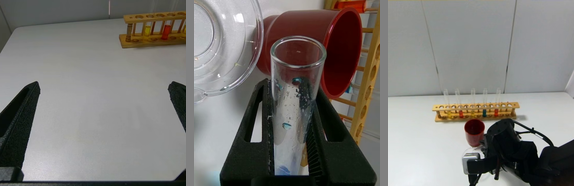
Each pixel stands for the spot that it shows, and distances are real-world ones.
Q: How far is point <255, 168> from point <368, 147>? Answer in a sentence.
A: Point <368, 147> lies at a distance from point <255, 168> of about 48.6 cm.
Q: How far is point <210, 89> from point <201, 156>? Answer in a sentence.
A: Point <201, 156> lies at a distance from point <210, 89> of about 6.9 cm.
Q: How far is point <201, 118> from point <365, 8>? Answer in a sentence.
A: Point <365, 8> lies at a distance from point <201, 118> of about 26.3 cm.
Q: So how far away from us is point <210, 89> in this picture? Answer in a sentence.
A: In this image, the depth of point <210, 89> is roughly 17.4 cm.
